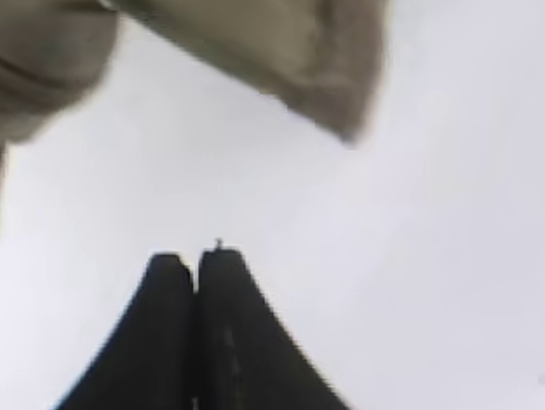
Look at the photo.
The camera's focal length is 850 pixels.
**What's the distance from my viewpoint to point (246, 306)? A rough figure will do. Tell me briefly.**
About 10cm.

**What's the distance from my viewpoint to point (185, 243)? A rough figure will do. Tell me briefly.**
About 30cm.

**What's the distance from my viewpoint to point (220, 259)? A rough figure will do. Tell me briefly.**
About 12cm.

**What's the distance from my viewpoint to point (173, 157)? A rough figure will do. Tell me briefly.**
About 29cm.

**What's the distance from my viewpoint to point (450, 173)? A rough figure will do. Tell me briefly.**
About 31cm.

**What's the distance from my viewpoint to point (248, 381)? A rough figure will do. Tell me briefly.**
About 9cm.

**Quick check: how far is point (246, 306) from point (185, 243)? A rough figure will do. Tell me briefly.**
20cm

